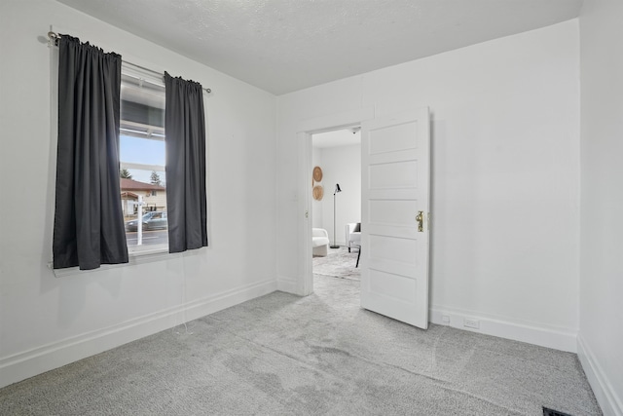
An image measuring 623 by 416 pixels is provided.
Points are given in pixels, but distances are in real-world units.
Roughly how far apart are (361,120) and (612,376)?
8.76 ft

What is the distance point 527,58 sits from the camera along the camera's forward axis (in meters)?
2.43

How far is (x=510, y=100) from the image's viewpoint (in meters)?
2.48

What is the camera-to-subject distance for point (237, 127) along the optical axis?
338cm

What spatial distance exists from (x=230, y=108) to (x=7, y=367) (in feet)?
9.00

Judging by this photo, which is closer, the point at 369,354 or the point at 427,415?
the point at 427,415

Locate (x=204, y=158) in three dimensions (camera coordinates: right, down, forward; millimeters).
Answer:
(-1053, -491, 2939)

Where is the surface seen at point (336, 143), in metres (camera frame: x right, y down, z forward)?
(0.63, -1.62, 7.50)

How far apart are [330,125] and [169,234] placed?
206 cm

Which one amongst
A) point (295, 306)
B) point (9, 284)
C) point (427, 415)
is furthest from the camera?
point (295, 306)

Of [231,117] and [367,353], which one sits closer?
[367,353]

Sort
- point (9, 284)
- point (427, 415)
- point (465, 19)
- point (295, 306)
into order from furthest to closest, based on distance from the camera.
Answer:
point (295, 306) > point (465, 19) > point (9, 284) > point (427, 415)

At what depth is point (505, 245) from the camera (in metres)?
2.52

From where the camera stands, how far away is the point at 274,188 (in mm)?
3912

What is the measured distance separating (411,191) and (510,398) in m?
1.62

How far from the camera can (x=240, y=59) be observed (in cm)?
291

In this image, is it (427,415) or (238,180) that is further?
(238,180)

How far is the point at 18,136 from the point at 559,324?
4.08 meters

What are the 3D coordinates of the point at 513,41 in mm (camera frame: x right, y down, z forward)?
(1677, -1382, 2469)

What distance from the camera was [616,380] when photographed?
1480 mm

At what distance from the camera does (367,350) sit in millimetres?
2301

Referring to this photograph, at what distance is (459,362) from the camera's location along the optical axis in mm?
2125

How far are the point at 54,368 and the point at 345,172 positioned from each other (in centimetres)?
664
